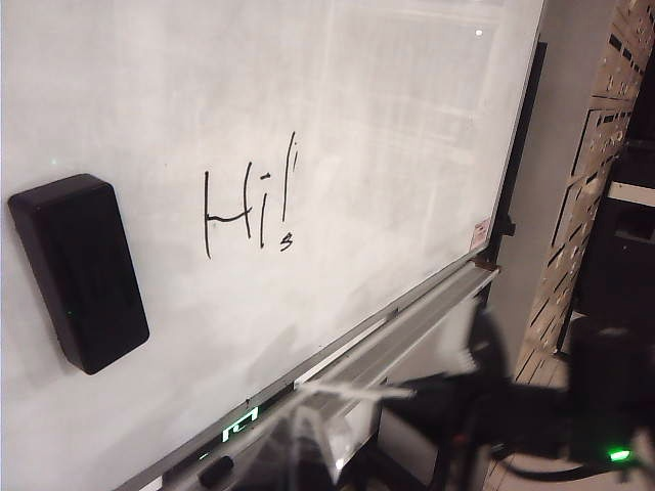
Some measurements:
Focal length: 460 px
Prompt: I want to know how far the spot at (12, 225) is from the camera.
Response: About 265 millimeters from the camera.

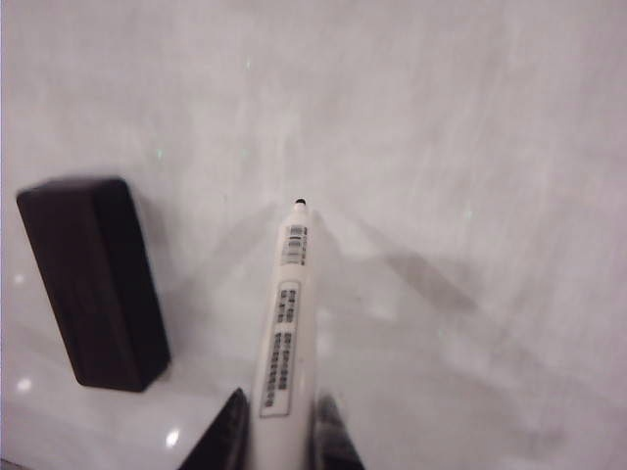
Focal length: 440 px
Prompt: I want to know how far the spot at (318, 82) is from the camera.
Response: About 196 millimeters from the camera.

